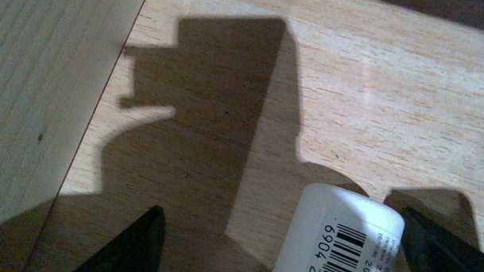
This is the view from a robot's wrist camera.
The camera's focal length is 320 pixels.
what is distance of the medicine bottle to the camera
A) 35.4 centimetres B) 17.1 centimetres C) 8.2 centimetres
C

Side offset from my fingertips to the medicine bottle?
1.3 centimetres right.

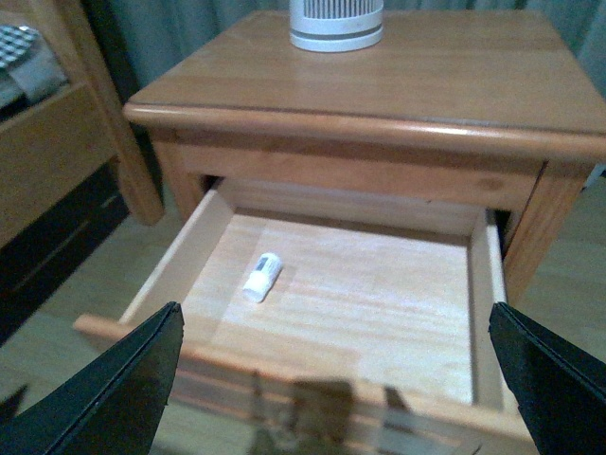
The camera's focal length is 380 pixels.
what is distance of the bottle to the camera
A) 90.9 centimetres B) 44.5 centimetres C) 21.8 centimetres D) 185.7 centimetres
B

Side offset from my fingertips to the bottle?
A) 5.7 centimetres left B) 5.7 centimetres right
A

